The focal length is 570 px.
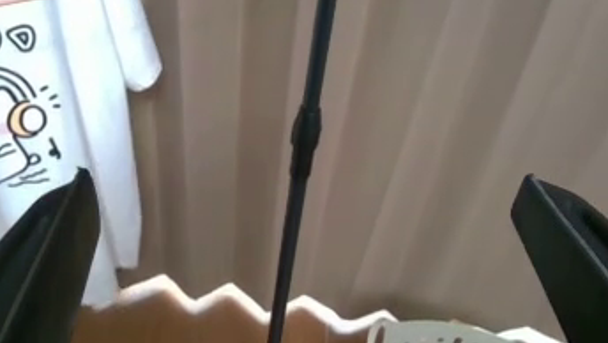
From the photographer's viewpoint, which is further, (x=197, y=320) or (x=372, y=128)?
(x=197, y=320)

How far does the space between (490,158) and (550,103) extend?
148mm

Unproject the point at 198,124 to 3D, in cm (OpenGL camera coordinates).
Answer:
(-21.0, 9.1, -114.0)

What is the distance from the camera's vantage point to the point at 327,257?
4.432 feet

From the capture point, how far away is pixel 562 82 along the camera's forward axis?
3.375 feet

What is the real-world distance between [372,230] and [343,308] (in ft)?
0.970

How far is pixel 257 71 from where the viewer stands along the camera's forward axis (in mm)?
1060

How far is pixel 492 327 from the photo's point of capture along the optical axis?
148.8cm

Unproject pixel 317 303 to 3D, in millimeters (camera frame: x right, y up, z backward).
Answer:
(36, -348, -1472)

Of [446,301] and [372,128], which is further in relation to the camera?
[446,301]

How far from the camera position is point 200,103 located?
1.110m

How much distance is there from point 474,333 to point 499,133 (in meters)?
0.391

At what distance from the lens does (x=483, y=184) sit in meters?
1.183

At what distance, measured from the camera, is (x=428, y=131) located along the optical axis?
43.79 inches

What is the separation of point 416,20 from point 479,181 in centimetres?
37.4

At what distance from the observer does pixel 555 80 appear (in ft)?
3.367

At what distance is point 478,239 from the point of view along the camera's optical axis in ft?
4.210

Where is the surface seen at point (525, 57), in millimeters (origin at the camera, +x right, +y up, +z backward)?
(374, 189, -1003)

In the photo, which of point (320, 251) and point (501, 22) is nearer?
point (501, 22)

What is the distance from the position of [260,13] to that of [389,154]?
0.375m

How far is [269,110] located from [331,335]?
2.180ft
